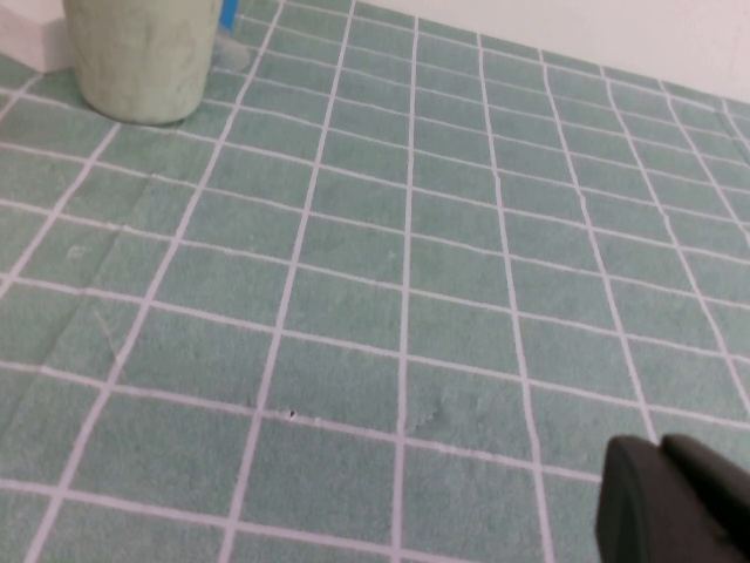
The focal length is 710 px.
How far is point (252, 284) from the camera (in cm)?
28.1
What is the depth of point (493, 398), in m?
0.264
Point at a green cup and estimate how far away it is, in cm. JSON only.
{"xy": [142, 60], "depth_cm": 32.3}
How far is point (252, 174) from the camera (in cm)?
34.0
